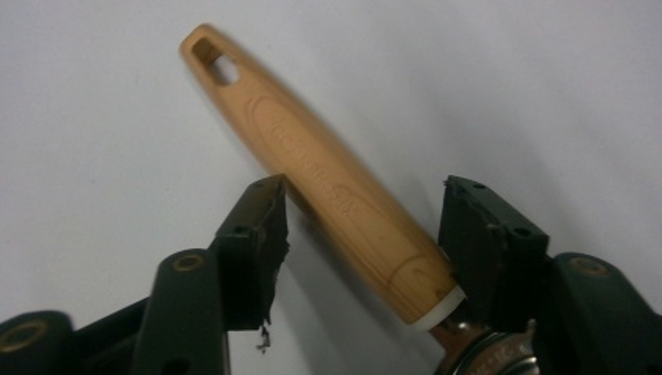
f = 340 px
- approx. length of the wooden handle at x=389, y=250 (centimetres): 11.9
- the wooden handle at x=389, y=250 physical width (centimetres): 2.2
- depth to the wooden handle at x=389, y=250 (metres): 0.098
